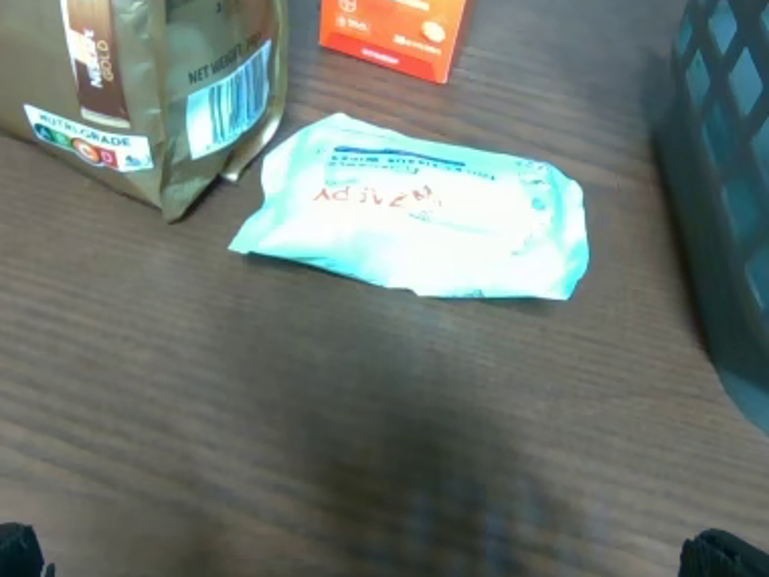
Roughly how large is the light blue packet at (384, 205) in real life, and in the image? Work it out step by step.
Physical size ≈ 12.7 cm
Edges: (263, 177), (588, 253)
Apparent size = √((588 − 263)² + (253 − 177)²) = 334 px
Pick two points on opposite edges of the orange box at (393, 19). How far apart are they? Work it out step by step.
Physical size ≈ 6.7 cm
Edges: (323, 15), (462, 24)
Apparent size = √((462 − 323)² + (24 − 15)²) = 139 px
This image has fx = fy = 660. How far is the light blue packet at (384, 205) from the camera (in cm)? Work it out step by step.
Distance from the camera = focal length × physical size ÷ apparent size = 660 × 12.7 ÷ 334 = 25.1 cm
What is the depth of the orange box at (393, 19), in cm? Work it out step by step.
Distance from the camera = focal length × physical size ÷ apparent size = 660 × 6.7 ÷ 139 = 31.8 cm
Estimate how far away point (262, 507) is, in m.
0.198
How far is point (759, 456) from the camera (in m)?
0.227
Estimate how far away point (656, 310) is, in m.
0.260
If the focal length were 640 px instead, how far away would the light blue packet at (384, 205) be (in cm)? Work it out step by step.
Distance from the camera = focal length × physical size ÷ apparent size = 640 × 12.7 ÷ 334 = 24.3 cm
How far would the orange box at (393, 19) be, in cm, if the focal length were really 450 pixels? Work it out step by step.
Distance from the camera = focal length × physical size ÷ apparent size = 450 × 6.7 ÷ 139 = 21.7 cm
